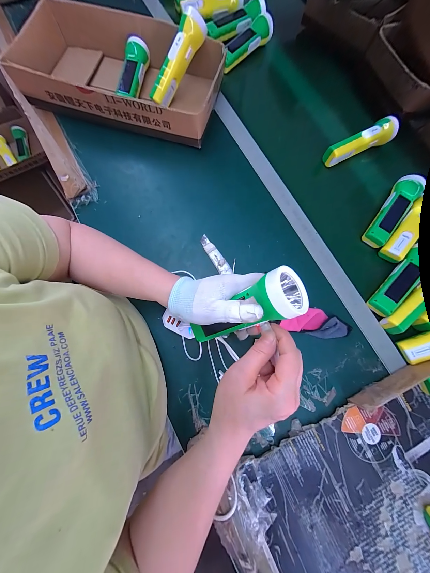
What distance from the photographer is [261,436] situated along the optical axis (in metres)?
0.358

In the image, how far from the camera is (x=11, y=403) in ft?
0.513

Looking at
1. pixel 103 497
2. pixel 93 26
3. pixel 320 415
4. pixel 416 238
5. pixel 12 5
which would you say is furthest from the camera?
pixel 12 5

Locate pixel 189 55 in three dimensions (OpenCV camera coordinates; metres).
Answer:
(-0.054, -0.495, 0.436)

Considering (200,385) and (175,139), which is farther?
(175,139)

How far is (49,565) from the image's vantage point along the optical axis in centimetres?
14.1

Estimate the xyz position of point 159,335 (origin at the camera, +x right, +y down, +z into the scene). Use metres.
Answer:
(-0.106, 0.093, 0.391)

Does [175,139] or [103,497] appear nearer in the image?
[103,497]

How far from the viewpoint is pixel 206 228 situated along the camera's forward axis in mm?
436

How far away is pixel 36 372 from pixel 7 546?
0.344ft

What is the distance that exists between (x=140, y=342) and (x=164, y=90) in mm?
535

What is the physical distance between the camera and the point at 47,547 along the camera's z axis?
144 millimetres

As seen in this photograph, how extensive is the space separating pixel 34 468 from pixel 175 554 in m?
0.177

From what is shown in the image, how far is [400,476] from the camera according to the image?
341 mm

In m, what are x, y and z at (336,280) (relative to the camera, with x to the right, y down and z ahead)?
(0.243, -0.013, 0.409)

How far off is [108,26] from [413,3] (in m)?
0.702

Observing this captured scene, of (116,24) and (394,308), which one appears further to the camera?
(116,24)

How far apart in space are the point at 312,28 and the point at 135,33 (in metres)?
0.492

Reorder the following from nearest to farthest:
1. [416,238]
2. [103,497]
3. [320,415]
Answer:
[103,497], [320,415], [416,238]

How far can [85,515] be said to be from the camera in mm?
166

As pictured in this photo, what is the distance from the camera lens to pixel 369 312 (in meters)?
0.406

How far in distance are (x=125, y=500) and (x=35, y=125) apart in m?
0.662

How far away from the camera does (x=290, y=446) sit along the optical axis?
34.5 centimetres
